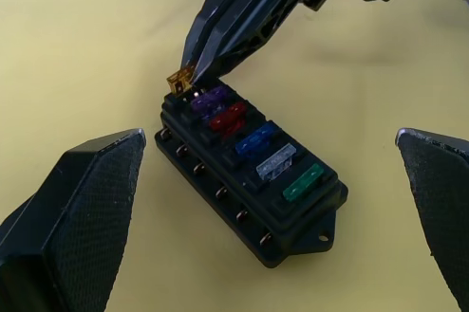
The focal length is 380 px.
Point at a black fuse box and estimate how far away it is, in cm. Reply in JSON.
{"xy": [283, 216], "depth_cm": 15.6}
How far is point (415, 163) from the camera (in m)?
0.095
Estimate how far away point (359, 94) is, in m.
0.228
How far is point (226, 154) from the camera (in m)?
0.175
